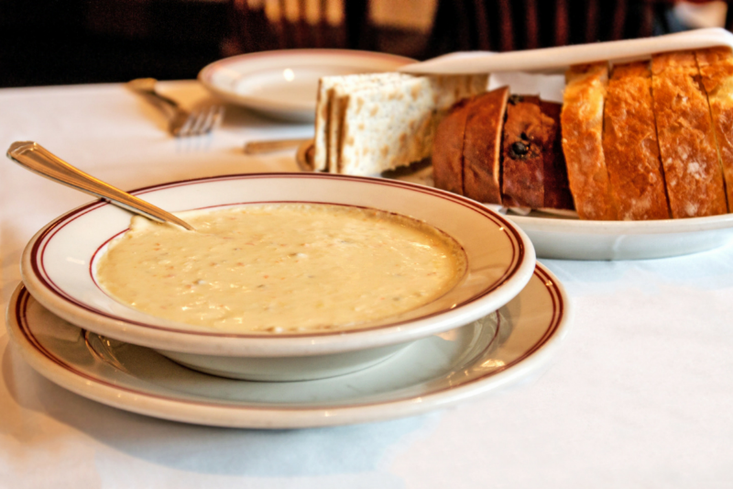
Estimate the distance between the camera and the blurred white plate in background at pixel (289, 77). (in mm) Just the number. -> 882
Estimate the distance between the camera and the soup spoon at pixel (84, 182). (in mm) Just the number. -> 440
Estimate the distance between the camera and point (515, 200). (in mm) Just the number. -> 518
